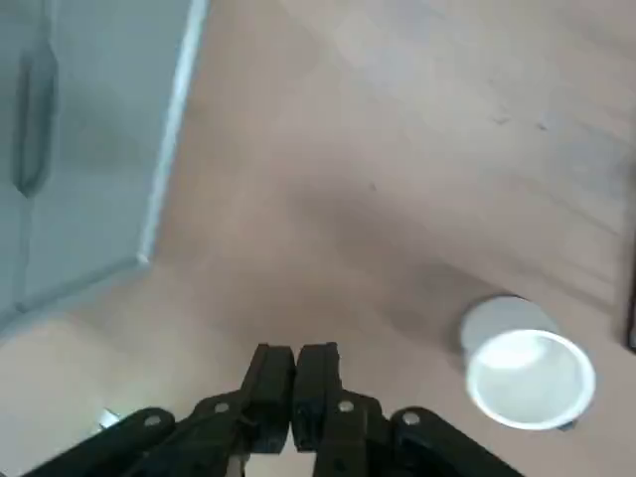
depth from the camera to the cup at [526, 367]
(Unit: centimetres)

38.0 cm, roughly.

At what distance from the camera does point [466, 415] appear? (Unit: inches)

Point [466, 415] sits about 17.1 in away.

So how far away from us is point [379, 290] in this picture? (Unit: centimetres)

41.7 cm from the camera.

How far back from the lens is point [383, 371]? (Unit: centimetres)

It's about 44.2 cm away.

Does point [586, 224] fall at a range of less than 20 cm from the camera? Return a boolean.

false

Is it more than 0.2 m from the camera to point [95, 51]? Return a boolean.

true

